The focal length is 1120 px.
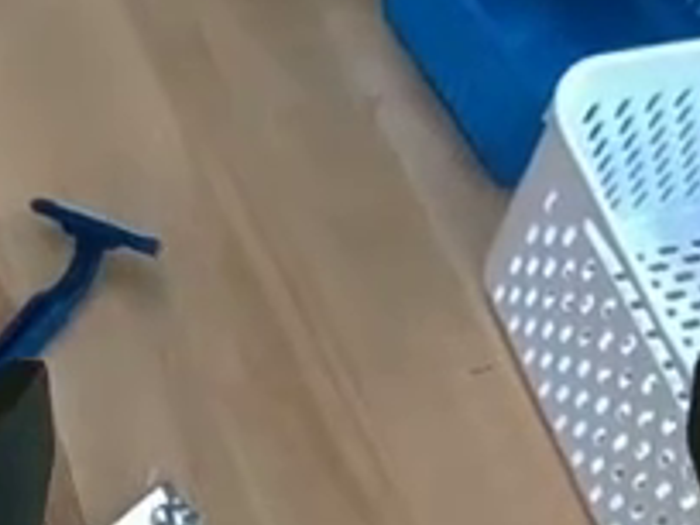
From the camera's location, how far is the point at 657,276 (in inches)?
14.89

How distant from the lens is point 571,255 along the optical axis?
11.77 inches

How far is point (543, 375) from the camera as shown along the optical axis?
33.5 cm

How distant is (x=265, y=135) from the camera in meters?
0.373

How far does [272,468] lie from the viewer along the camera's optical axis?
31.3cm

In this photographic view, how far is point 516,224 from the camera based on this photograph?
12.95 inches

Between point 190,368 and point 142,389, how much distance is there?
15 mm

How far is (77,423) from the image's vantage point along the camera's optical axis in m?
0.305

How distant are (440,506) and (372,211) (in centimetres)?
10.0

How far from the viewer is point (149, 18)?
387 mm

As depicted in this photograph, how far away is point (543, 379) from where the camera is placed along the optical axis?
13.23 inches

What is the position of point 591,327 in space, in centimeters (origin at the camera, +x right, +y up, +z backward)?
(6.3, -1.7, -30.0)

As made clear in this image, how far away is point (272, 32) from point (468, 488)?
0.176 meters

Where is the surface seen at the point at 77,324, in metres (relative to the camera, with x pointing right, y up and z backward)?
(-0.079, -0.018, -0.320)

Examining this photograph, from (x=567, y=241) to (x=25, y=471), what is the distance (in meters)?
0.221

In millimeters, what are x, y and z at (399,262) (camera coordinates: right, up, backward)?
(15, 0, -360)
